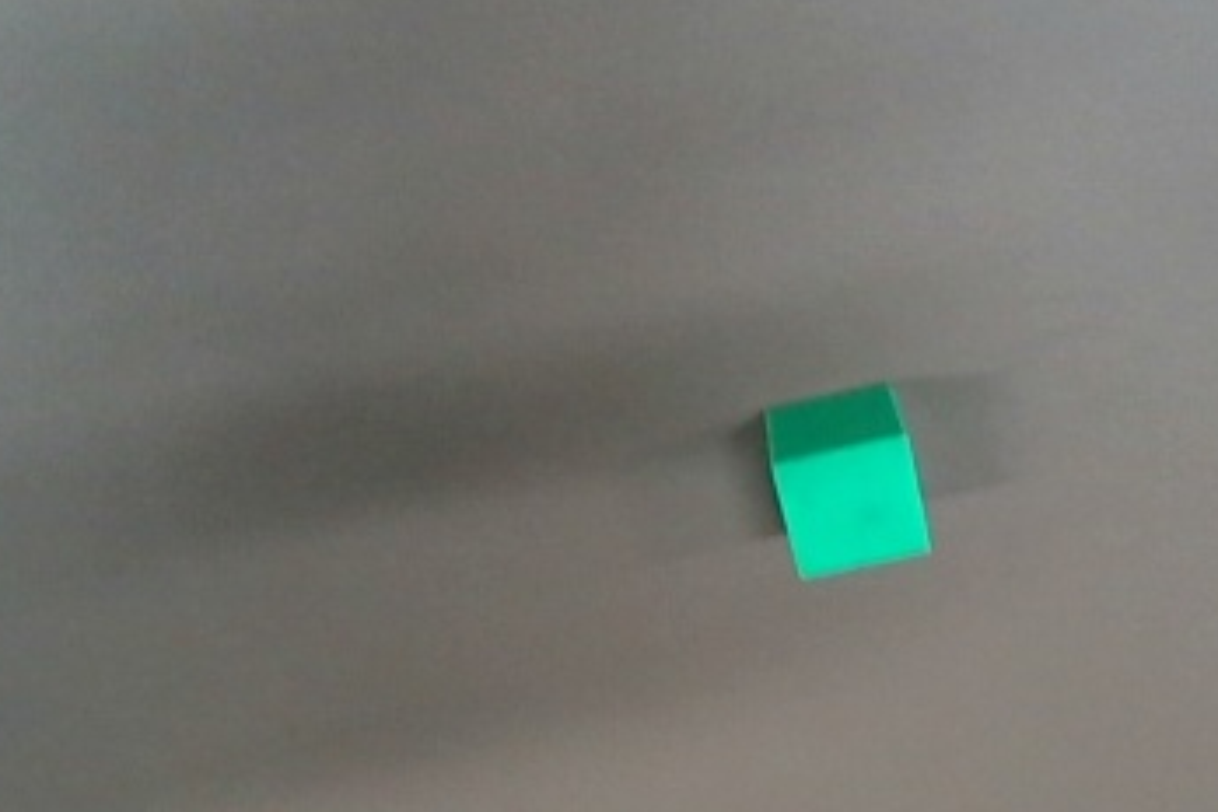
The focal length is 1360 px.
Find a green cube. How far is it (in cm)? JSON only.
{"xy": [845, 460], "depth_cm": 34.6}
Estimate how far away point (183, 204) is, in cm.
34.1
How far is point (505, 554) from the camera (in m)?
0.388
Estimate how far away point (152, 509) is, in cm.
37.8
